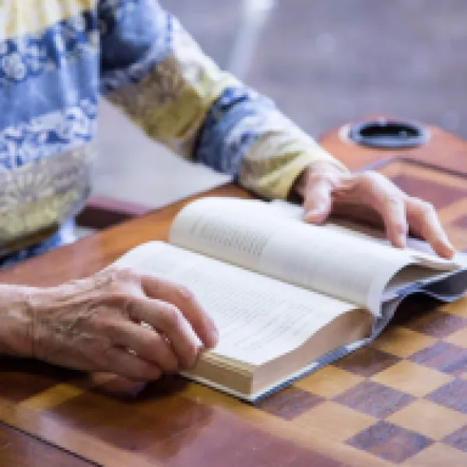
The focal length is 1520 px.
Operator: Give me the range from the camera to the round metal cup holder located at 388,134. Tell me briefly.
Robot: 1.67 metres or so.
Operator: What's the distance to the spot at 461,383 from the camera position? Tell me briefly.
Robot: Close to 1.17 metres.
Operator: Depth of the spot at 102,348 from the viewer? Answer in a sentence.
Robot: It's about 1.17 metres away.
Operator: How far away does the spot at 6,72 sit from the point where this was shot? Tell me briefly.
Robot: 1.45 metres, roughly.
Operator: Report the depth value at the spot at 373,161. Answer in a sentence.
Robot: It's roughly 1.58 metres from the lens.
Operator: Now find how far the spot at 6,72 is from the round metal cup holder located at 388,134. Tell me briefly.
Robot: Roughly 0.45 metres in a straight line.
